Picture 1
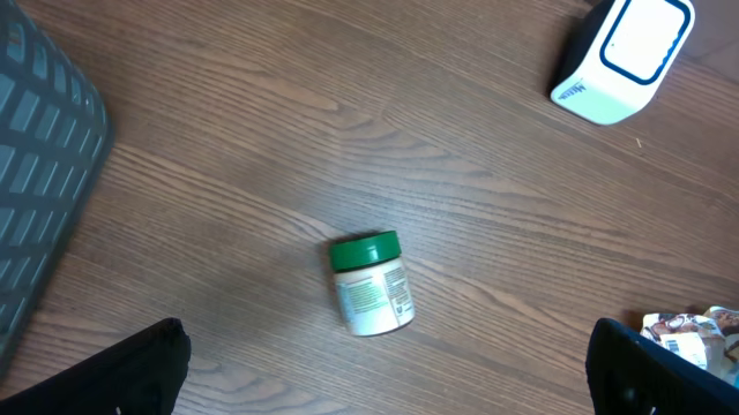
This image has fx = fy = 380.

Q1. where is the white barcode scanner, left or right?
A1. Right

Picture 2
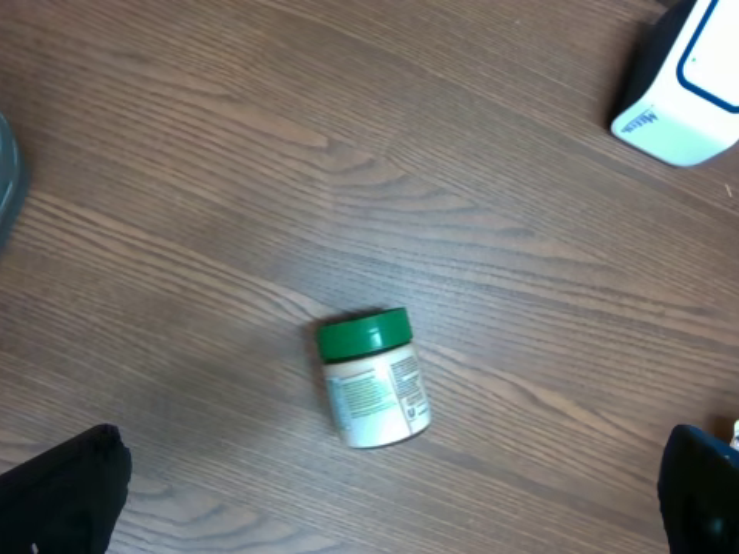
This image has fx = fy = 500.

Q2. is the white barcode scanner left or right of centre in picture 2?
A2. Right

